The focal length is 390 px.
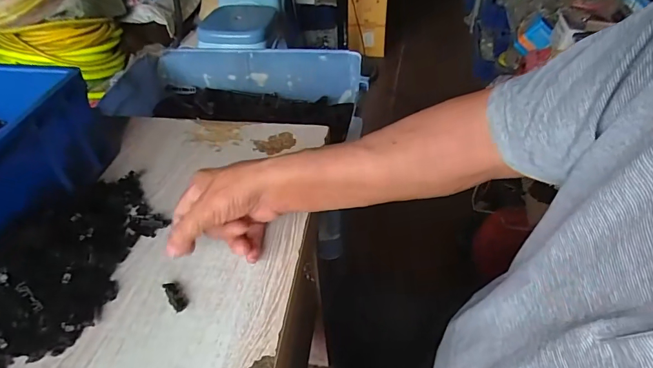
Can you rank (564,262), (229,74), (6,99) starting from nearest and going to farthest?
1. (564,262)
2. (6,99)
3. (229,74)

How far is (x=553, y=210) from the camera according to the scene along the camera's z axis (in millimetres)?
322

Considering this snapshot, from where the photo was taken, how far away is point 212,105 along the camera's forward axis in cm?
83.0

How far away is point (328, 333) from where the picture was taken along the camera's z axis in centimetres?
78.8

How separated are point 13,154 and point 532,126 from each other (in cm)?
47.7

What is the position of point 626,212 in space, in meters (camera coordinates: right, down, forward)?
(0.177, 0.017, 0.233)

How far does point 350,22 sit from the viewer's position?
2.219 meters

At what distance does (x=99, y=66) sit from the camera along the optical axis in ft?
6.024

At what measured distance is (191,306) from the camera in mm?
380

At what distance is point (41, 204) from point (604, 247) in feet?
1.628

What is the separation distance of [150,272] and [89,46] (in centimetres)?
173.0

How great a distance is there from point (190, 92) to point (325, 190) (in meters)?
0.681

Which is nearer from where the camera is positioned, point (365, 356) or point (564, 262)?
point (564, 262)

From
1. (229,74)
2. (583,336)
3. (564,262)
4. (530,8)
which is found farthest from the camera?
(530,8)

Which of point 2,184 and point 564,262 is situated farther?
point 2,184

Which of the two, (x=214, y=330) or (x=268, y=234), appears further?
(x=268, y=234)

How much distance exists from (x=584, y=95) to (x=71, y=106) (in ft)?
1.648

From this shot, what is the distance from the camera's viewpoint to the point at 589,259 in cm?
24.9

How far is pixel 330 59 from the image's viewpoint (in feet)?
2.746

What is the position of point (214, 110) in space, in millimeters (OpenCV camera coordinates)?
(-232, -153, 819)

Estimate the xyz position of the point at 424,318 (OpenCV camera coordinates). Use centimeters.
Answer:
(19.3, 26.6, 78.0)

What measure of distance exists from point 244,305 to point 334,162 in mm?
161

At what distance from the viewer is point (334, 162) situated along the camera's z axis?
14.47 inches
